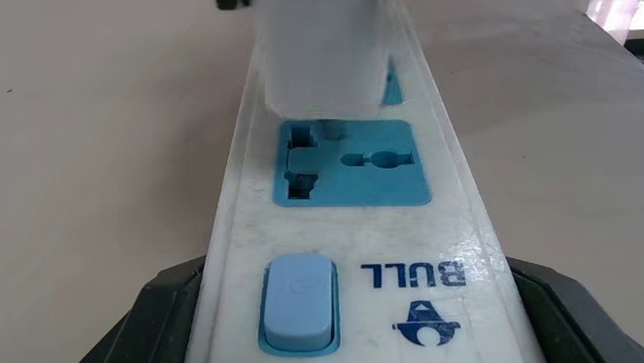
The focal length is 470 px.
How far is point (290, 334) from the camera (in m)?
0.07
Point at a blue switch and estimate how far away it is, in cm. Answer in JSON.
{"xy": [299, 302], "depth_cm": 7.5}
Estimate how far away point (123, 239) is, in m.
0.14
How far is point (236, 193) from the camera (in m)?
0.10
